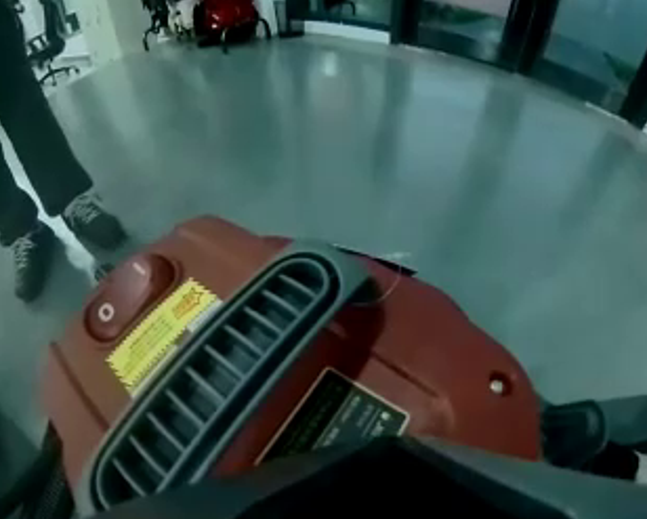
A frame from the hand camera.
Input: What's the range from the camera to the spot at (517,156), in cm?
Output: 97.5 centimetres
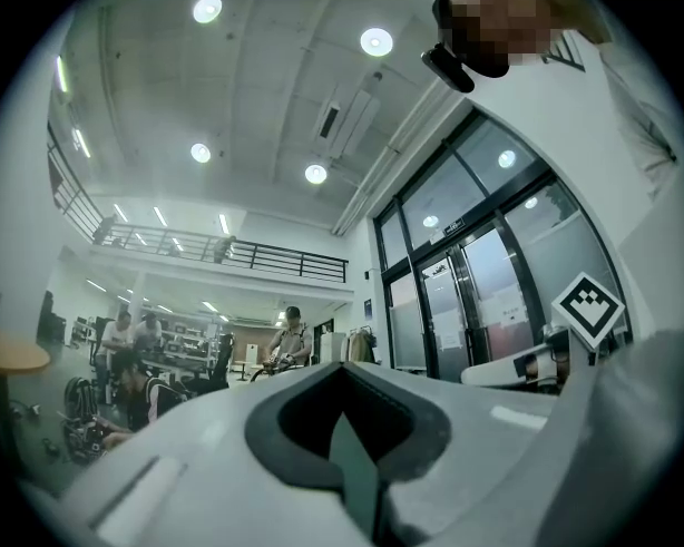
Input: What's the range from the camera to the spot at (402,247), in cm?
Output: 336.4 centimetres
